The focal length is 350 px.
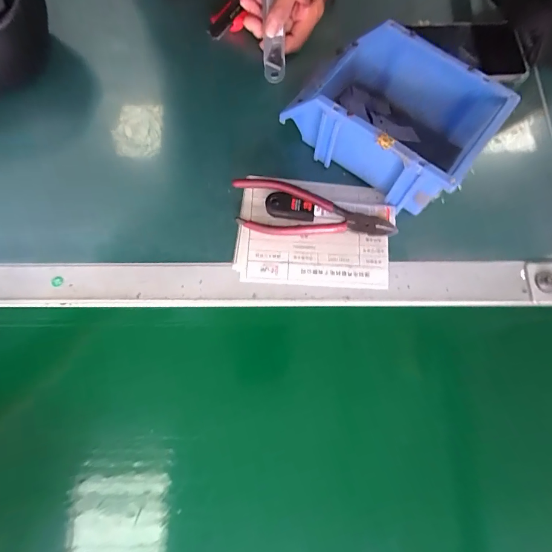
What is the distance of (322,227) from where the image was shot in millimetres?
332

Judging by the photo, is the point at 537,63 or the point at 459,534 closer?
the point at 537,63

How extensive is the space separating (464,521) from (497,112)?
0.612 m

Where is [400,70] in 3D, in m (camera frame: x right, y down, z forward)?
(0.129, -0.212, 0.357)

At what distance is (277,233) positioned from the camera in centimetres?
34.1

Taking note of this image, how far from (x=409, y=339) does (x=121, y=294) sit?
0.565 m

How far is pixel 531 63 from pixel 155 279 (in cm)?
48.7

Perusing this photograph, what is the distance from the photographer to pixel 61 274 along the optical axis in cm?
33.6

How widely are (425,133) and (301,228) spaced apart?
187mm

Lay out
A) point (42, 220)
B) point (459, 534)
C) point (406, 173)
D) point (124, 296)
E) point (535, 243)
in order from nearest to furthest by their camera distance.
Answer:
point (406, 173) → point (124, 296) → point (535, 243) → point (42, 220) → point (459, 534)

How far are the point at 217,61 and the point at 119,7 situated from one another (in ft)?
0.601

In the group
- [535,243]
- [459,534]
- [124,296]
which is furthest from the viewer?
[459,534]

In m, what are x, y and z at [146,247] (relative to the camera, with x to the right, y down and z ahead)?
(-0.187, -0.041, 0.499)

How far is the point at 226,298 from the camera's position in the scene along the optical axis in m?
0.330

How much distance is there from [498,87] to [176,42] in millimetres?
366

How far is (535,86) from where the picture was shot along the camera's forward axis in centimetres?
40.2

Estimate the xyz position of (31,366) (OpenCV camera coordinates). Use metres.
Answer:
(-0.323, 0.120, 0.456)

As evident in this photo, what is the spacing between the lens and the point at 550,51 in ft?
1.291

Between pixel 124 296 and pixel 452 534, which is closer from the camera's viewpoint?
pixel 124 296

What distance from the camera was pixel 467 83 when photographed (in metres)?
0.323

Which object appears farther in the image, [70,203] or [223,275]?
[70,203]

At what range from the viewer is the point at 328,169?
370mm

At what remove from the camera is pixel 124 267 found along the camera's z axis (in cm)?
33.9
